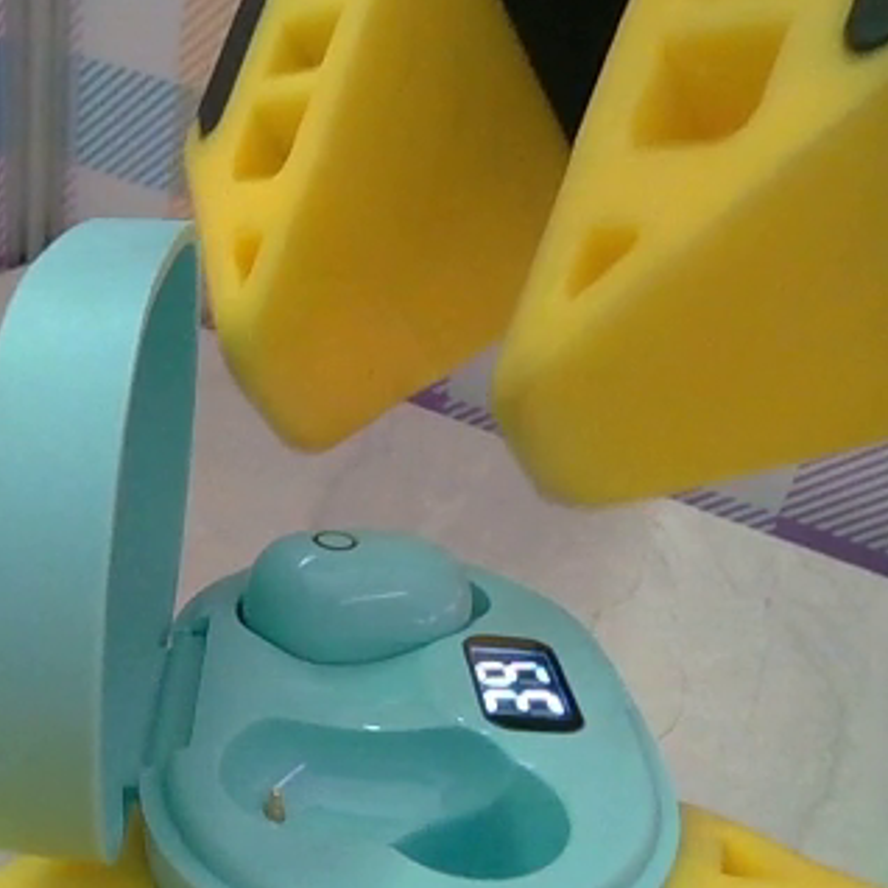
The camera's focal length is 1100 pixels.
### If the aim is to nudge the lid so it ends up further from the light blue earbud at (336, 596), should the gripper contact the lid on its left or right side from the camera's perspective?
right

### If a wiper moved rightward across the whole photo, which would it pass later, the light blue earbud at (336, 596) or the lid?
the light blue earbud

